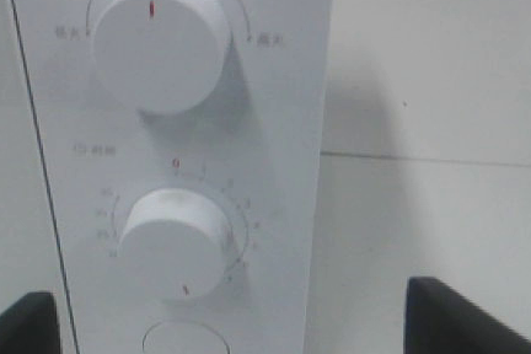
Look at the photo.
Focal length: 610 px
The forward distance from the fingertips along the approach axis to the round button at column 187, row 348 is 10.2 centimeters.
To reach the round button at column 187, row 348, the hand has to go left.
